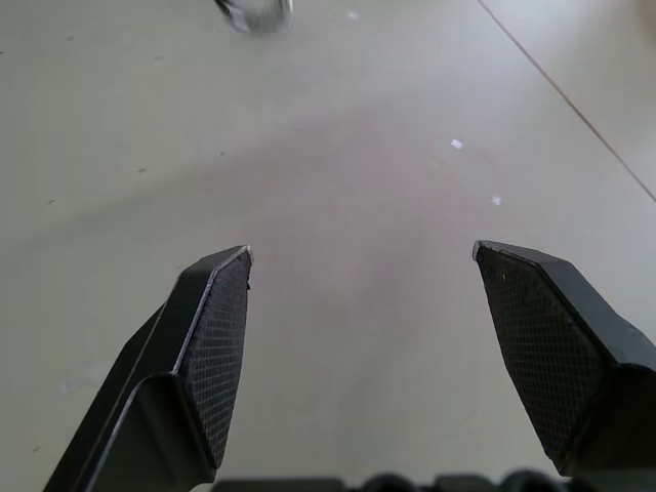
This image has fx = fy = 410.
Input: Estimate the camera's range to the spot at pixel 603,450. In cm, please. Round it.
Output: 6
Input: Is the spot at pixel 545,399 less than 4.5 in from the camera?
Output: Yes.
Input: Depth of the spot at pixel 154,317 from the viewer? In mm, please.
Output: 68
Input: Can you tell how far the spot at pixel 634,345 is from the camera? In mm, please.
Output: 59
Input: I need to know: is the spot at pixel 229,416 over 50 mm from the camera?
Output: Yes.
